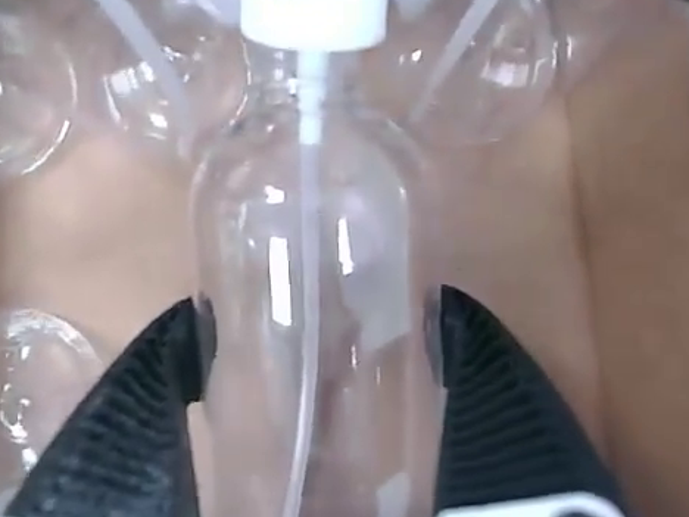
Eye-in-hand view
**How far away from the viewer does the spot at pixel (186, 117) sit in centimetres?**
Approx. 15.2 centimeters

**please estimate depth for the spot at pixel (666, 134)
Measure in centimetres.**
Approx. 11.2 centimeters

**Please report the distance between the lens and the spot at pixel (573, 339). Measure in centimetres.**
Approx. 15.0 centimeters

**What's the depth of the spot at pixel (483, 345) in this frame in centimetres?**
Approx. 11.6 centimeters

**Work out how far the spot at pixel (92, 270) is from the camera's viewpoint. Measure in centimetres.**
Approx. 15.4 centimeters

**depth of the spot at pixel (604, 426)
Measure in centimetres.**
Approx. 14.9 centimeters

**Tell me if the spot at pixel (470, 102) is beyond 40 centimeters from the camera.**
No

